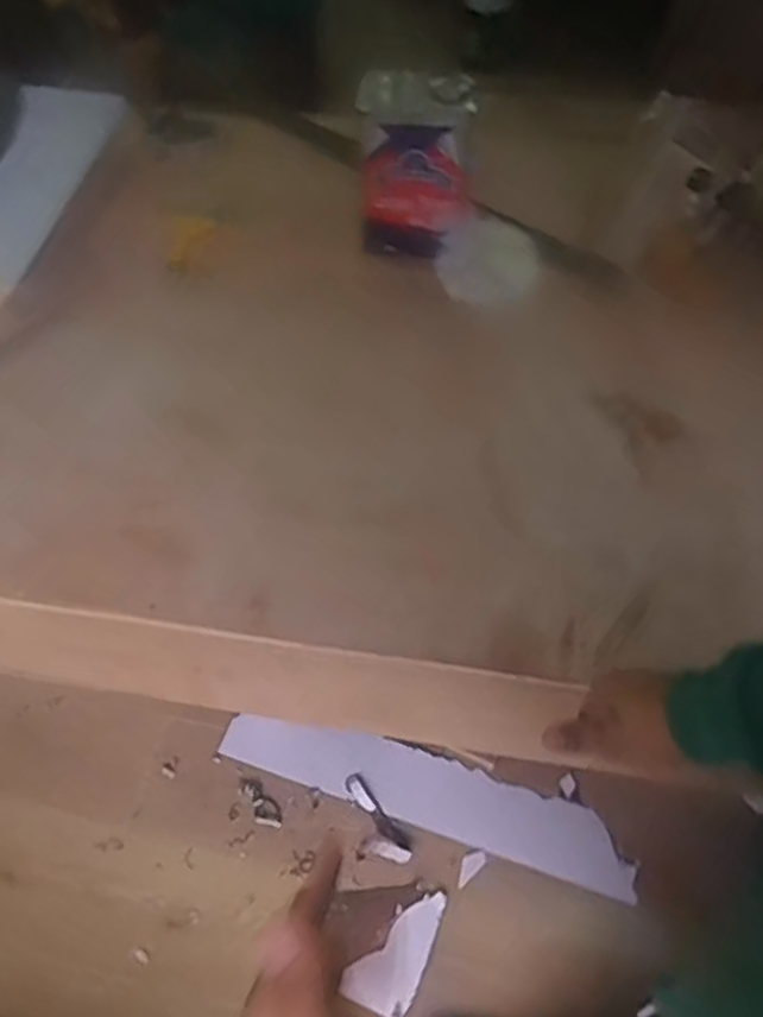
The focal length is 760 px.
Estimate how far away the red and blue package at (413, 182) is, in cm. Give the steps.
Opposite edges: (413, 124), (413, 257)
Physical span ≈ 18.4 cm
Apparent span = 257 - 124 = 133 px
Depth = focal length × physical span / apparent span = 760 × 18.4 / 133 = 105.1 cm
